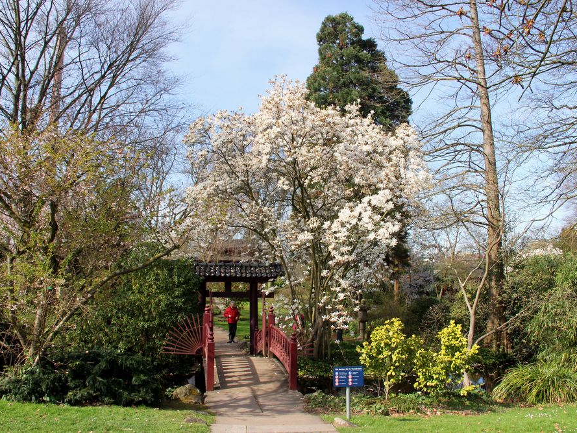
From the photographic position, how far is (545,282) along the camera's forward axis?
40.1 feet

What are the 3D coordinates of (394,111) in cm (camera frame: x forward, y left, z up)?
(2062, -427, 420)

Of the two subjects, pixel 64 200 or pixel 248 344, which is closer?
pixel 64 200

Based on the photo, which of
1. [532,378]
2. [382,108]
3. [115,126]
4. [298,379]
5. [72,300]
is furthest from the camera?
[382,108]

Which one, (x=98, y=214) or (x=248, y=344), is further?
(x=248, y=344)

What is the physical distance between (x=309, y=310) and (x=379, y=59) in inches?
389

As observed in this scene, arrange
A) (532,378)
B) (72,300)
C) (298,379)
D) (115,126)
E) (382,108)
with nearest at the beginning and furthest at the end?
(72,300) < (532,378) < (298,379) < (115,126) < (382,108)

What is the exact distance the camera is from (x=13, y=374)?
8.24 meters

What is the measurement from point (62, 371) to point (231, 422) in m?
3.11

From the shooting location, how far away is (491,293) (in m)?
13.9

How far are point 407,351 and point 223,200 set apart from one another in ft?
19.1

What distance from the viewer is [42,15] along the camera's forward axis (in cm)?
1397

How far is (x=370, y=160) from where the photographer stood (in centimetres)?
1242

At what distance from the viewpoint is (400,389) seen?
497 inches

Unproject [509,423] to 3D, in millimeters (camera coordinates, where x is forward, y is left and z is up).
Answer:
(7370, -3147, -2955)

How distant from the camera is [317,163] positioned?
478 inches

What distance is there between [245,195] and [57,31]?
7109 millimetres

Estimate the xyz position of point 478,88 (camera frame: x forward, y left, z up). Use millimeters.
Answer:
(12579, -4635, 3119)

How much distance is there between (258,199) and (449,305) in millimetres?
6696

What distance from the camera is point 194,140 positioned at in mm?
13097

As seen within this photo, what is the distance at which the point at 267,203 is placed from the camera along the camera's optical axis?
43.7 ft

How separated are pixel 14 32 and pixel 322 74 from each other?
11.1 metres

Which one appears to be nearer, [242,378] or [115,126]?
[242,378]
